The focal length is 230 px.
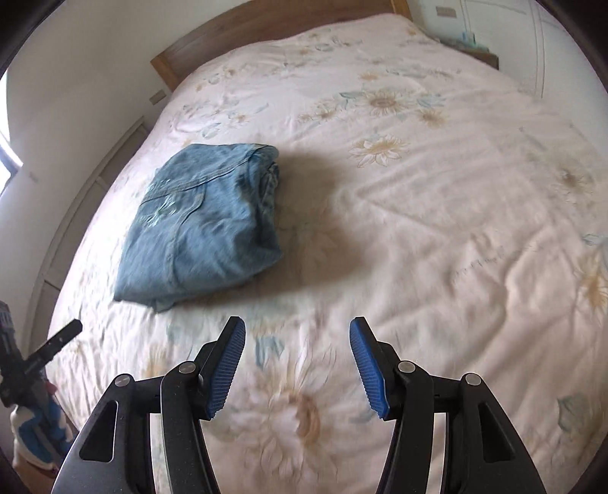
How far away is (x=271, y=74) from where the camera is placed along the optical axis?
2.519 feet

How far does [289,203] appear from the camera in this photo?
0.318m

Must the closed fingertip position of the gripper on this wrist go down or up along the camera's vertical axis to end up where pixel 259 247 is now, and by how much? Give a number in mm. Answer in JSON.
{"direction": "up", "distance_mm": 47}

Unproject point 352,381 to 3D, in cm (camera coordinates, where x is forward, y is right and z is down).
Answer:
(18.5, 4.7, 10.8)

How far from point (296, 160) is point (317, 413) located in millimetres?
354

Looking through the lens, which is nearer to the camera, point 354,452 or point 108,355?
point 354,452

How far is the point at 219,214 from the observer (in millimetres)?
242

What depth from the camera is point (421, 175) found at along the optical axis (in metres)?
0.265

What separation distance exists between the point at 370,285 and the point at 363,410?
0.122m

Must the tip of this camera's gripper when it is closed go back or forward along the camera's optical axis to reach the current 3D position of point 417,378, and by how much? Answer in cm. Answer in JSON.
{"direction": "back", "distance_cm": 6.1}

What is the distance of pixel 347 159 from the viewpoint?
324 millimetres

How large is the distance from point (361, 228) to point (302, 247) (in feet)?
0.236

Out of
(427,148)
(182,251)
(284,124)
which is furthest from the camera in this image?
(284,124)

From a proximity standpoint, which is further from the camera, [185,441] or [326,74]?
[326,74]

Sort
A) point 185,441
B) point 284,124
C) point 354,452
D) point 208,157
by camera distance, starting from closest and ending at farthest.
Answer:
point 185,441, point 354,452, point 208,157, point 284,124

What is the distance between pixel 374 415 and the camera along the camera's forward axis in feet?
0.533

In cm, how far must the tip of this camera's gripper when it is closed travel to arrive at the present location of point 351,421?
12.0

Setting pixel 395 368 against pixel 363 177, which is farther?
pixel 363 177

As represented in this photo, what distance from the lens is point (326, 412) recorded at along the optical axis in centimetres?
17.9

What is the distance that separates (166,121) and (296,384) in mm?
1401

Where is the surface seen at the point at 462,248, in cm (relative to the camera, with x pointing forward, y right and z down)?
(20.6, 17.2, -1.2)

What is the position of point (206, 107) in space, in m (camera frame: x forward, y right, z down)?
(0.815, -0.407, -0.667)

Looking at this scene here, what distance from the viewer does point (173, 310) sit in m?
0.295

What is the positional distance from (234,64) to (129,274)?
1221 mm

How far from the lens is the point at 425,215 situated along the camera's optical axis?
23.8cm

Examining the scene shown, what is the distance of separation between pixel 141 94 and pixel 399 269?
2366 mm

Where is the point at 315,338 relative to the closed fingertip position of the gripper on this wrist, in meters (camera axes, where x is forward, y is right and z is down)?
(0.091, 0.015, 0.041)
